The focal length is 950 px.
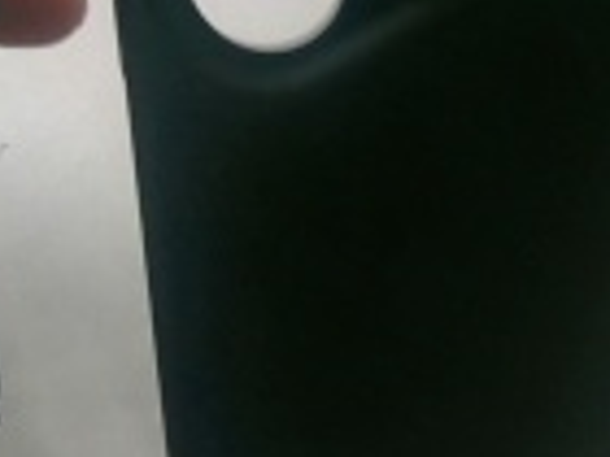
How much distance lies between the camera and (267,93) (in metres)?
0.109

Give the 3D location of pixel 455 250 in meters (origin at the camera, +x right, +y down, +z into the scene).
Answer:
(0.019, 0.003, 0.116)

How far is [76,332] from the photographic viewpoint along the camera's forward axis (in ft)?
0.894

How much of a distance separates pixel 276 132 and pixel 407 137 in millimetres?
15

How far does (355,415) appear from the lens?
0.428ft

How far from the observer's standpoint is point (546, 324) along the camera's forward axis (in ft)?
0.393

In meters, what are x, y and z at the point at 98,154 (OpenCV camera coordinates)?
(-0.067, -0.025, 0.322)

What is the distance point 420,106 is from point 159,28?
1.21 inches

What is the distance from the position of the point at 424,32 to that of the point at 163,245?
0.043 metres

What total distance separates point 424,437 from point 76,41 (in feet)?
0.920

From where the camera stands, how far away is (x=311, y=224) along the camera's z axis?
4.61 inches

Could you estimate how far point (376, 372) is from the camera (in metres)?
0.126

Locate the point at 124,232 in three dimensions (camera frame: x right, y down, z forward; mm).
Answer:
(-54, 1, 293)

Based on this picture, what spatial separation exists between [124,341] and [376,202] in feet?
0.539

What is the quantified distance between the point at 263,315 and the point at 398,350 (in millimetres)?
18

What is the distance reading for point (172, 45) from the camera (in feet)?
0.358

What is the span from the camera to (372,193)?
0.374ft

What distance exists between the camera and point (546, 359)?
12.3 centimetres
